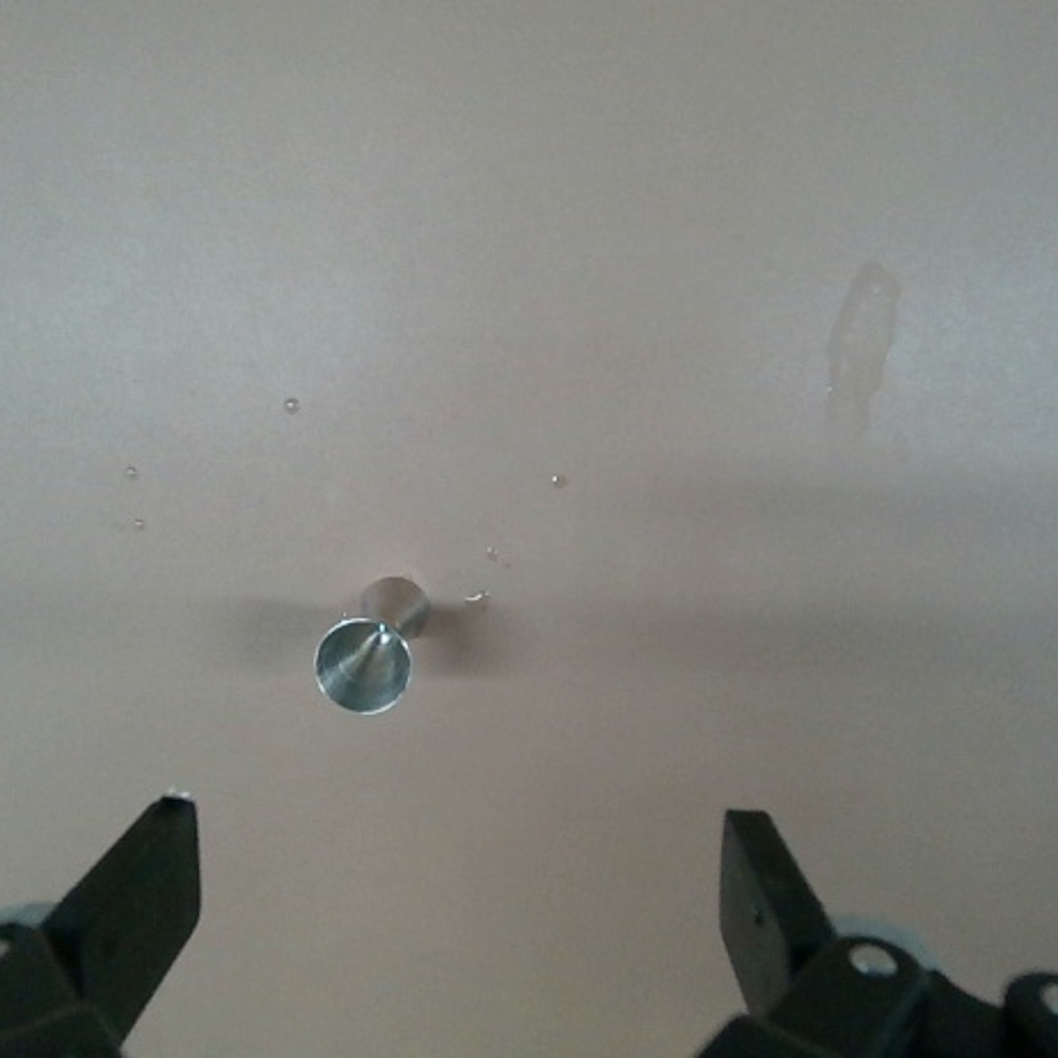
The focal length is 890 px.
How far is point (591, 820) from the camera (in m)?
0.568
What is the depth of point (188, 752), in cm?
55.8
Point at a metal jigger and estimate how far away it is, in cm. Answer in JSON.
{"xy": [365, 667], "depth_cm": 44.2}
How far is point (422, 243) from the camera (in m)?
0.520
